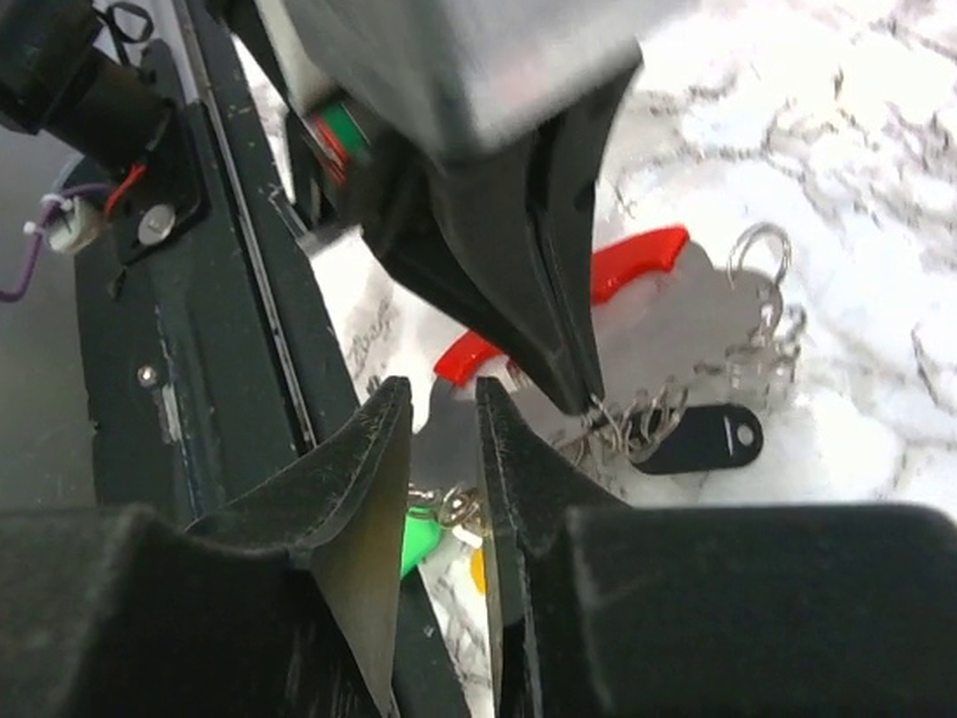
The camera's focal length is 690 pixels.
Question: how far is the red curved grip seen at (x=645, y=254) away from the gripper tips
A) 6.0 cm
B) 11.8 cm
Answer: B

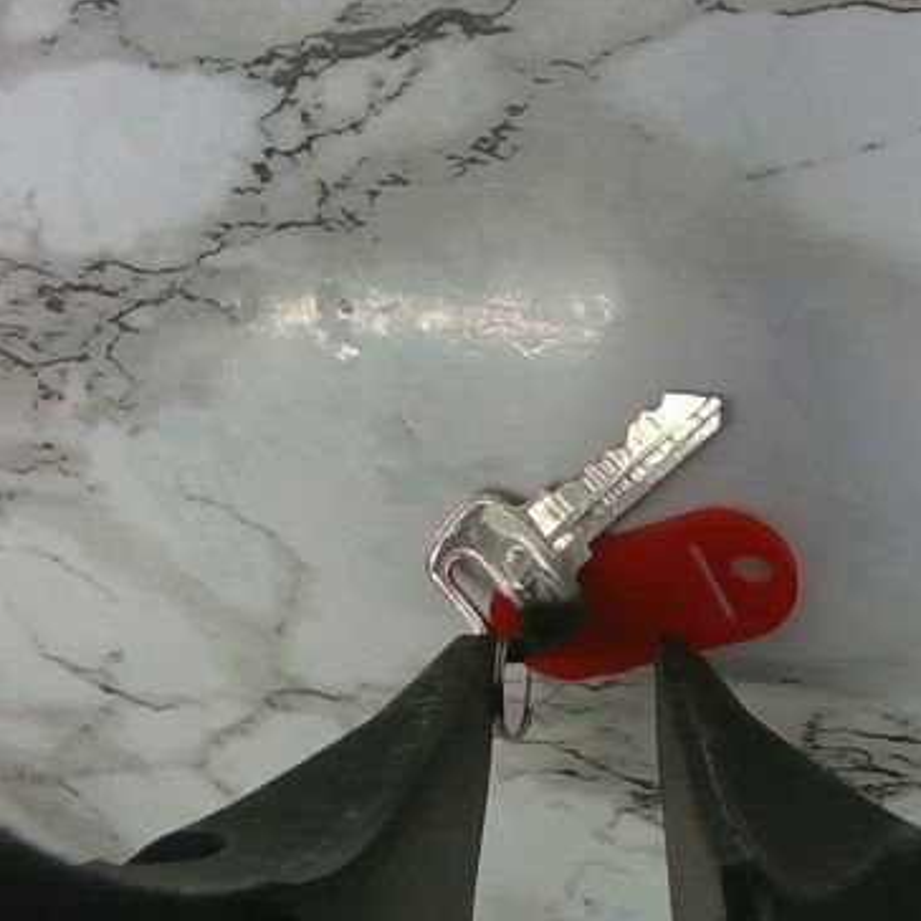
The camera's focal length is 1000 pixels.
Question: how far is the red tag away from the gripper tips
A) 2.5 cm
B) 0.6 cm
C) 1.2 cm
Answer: A

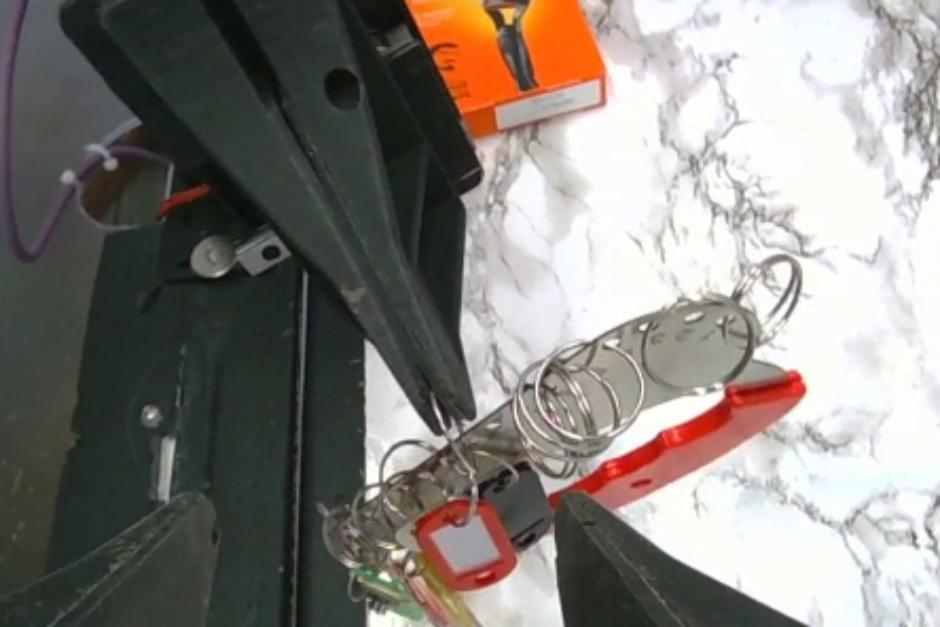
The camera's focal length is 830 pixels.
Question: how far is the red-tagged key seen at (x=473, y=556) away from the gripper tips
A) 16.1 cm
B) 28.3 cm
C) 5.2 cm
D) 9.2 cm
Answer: D

